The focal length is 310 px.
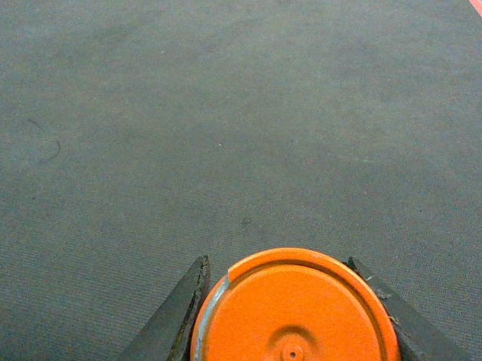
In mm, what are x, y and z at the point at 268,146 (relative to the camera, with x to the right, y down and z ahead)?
(34, -41, 372)

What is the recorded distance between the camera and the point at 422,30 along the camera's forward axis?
0.63 m

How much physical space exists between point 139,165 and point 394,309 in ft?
1.06

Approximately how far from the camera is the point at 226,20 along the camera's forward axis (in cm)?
64.8

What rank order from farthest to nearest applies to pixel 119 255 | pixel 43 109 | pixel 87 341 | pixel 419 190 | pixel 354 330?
1. pixel 43 109
2. pixel 419 190
3. pixel 119 255
4. pixel 87 341
5. pixel 354 330

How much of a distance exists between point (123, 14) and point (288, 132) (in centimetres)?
51.2

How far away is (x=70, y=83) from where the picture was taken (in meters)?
0.47

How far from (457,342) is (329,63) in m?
0.44

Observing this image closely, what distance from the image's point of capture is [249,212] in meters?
0.30

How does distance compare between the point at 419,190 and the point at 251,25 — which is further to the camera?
the point at 251,25

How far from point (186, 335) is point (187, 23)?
2.231ft

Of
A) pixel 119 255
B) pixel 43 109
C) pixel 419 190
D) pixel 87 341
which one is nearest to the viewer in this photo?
pixel 87 341

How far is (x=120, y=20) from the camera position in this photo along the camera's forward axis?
64.4 centimetres

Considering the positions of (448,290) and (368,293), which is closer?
(368,293)

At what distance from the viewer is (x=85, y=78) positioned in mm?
480

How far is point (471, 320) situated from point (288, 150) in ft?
0.77

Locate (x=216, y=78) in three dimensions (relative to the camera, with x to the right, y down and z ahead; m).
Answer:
(-0.038, -0.159, 0.481)

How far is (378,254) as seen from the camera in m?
0.27

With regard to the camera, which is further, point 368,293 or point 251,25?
point 251,25

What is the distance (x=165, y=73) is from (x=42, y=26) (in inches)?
13.03

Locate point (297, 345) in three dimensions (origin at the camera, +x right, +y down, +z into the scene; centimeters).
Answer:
(1.4, 3.9, 7.2)

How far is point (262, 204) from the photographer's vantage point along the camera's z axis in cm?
31.1

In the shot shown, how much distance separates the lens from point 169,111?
420 mm
